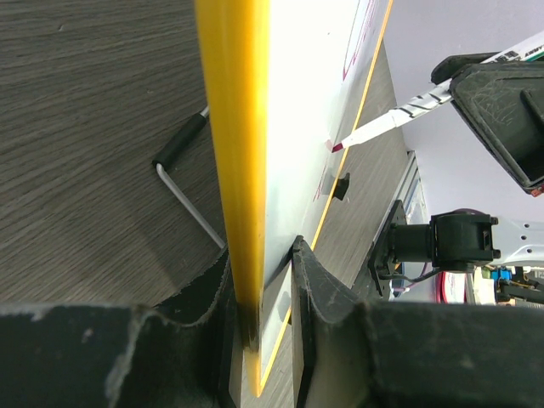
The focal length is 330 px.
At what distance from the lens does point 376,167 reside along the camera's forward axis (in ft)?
1.797

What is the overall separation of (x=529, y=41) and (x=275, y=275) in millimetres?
172

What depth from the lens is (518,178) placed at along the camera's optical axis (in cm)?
18.6

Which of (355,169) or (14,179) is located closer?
(14,179)

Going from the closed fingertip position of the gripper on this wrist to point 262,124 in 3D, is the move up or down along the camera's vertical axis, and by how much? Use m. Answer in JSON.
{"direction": "up", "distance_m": 0.031}

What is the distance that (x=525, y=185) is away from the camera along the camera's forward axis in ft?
0.615

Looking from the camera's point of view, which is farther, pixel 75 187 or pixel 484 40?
pixel 484 40

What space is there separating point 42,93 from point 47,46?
0.080 feet

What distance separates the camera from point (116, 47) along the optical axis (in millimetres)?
191

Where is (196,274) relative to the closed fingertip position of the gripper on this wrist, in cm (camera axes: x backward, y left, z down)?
(-7.8, 4.8, 2.8)

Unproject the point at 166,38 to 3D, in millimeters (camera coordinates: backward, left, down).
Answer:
(-220, 71, -111)

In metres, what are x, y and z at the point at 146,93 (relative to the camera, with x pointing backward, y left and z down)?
(-0.205, 0.078, -0.070)

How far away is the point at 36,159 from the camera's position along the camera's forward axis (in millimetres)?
154

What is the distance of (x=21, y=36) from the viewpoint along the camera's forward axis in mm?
153

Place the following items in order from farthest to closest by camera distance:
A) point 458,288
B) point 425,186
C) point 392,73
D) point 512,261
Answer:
point 458,288 → point 425,186 → point 392,73 → point 512,261

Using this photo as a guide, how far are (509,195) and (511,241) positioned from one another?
32.6 cm

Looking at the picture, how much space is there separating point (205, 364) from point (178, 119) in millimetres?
197

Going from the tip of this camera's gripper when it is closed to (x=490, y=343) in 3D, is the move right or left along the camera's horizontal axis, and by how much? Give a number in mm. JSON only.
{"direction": "right", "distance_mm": 24}

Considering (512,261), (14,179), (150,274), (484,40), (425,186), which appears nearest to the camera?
(14,179)

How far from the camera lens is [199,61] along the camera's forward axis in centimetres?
24.3

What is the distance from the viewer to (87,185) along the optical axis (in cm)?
17.2

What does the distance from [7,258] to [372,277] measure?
1.466 feet

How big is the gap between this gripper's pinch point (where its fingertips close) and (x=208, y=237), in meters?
0.099

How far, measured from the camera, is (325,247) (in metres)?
0.382

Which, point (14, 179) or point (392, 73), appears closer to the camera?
point (14, 179)

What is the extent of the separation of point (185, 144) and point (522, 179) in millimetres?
204

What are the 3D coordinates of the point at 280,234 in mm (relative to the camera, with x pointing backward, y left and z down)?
(-108, -3, 9)
